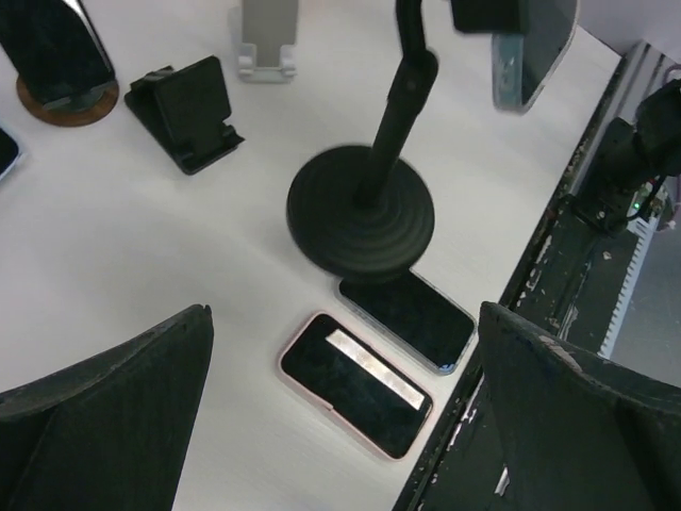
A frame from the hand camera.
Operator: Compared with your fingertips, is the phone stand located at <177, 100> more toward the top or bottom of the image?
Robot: top
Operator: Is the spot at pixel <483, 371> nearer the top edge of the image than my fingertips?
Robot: no
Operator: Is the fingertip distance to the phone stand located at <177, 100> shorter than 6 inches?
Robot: no
